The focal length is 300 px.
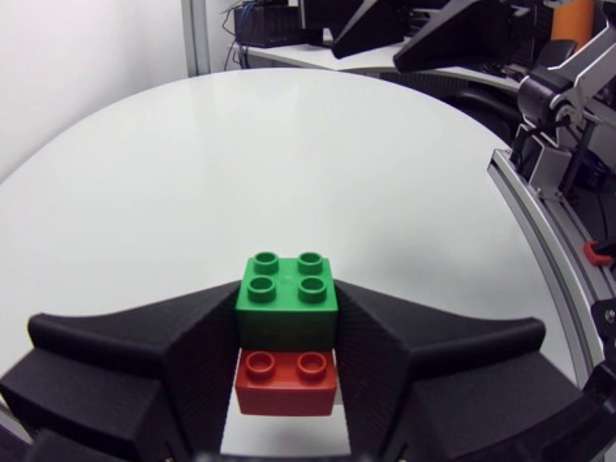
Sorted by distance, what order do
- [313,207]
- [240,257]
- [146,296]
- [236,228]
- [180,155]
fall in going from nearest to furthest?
[146,296]
[240,257]
[236,228]
[313,207]
[180,155]

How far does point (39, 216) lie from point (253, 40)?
1.120m

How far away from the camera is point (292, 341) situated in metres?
0.092

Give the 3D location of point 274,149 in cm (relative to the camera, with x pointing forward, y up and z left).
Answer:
(40.4, 11.5, 4.7)

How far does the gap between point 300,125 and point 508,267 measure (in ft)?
1.217

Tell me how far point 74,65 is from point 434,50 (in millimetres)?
802

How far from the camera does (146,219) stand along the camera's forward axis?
28.9cm

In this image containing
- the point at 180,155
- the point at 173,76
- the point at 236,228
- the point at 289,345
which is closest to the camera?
the point at 289,345

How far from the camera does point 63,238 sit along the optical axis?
25.6cm

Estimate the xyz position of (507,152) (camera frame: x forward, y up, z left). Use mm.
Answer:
(343, 104, -288)

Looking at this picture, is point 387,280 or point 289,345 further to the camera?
point 387,280

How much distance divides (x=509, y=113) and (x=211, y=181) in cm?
91.0

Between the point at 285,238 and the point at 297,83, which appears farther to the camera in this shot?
the point at 297,83

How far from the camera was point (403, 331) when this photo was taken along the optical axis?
0.178 feet

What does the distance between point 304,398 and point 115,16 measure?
989 millimetres

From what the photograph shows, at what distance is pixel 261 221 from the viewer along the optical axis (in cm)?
29.2

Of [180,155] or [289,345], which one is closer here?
[289,345]

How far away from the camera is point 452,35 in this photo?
0.430 feet

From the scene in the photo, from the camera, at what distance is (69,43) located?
434mm

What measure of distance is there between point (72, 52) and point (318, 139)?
0.669 meters

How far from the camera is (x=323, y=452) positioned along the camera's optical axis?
14.4 centimetres

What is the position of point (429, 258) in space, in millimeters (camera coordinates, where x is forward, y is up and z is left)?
(262, -27, -114)

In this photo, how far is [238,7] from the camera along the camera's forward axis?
100.5cm
